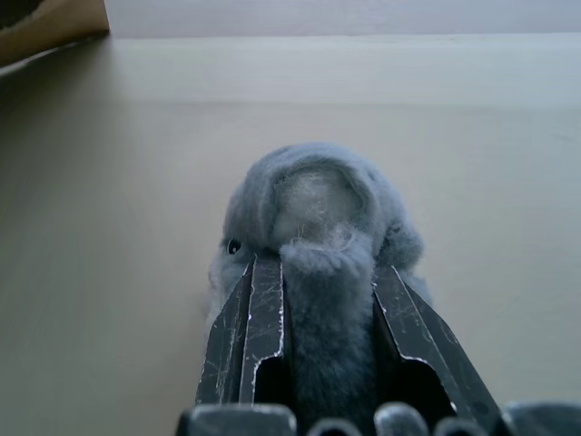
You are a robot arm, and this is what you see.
between the fuzzy grey-blue ball at <313, 222> and pixel <528, 305> which is further from camera
Answer: Pixel <528, 305>
From the camera's point of view, which is nearer: pixel <374, 395> or pixel <379, 190>?
Answer: Pixel <374, 395>
the depth at pixel <333, 350>?
Answer: About 6.4 cm
From the camera, how far is pixel <248, 269>?
Answer: About 8.1 cm
Work out how far pixel <253, 284> is from the camera's viewpoint.
Answer: About 7.1 cm
What distance is pixel <285, 175> from the camera at?
Answer: About 8.7 cm
